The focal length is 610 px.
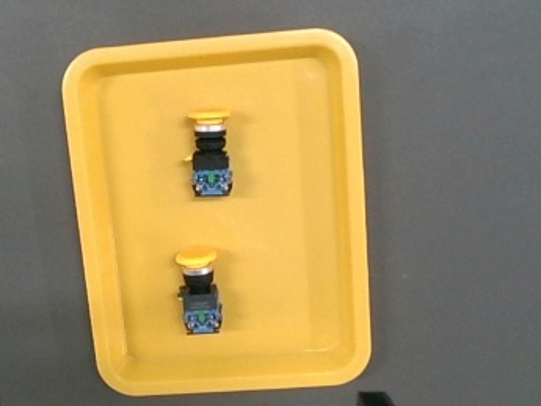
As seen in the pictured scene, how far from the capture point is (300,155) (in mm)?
579

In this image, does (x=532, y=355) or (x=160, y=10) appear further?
(x=532, y=355)

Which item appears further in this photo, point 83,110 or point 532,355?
point 532,355

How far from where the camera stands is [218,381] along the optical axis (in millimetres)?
595

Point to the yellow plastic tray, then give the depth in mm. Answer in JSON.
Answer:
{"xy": [101, 292], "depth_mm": 573}

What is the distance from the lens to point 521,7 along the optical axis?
22.25 inches

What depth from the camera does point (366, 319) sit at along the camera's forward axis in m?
0.586

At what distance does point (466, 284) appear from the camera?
0.609m

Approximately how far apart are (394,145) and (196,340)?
27.2cm

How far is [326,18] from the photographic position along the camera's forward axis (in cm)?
56.0

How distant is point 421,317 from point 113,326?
30.3cm

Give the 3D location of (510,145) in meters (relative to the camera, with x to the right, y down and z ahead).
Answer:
(0.221, -0.054, 0.586)

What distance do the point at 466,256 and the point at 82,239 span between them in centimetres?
36.8

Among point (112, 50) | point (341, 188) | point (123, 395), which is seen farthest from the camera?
point (123, 395)

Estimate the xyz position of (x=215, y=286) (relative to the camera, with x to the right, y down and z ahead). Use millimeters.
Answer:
(-54, 80, 583)

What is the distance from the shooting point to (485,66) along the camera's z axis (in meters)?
0.573

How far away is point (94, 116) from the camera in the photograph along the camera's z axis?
0.559 m

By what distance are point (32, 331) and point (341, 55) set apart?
40.9cm
